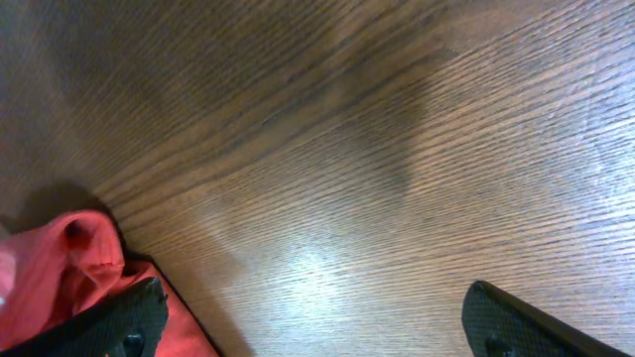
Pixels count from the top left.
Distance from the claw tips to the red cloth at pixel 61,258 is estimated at 0.194m.
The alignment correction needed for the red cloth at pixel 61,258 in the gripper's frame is 0.161m to the left and 0.060m down.
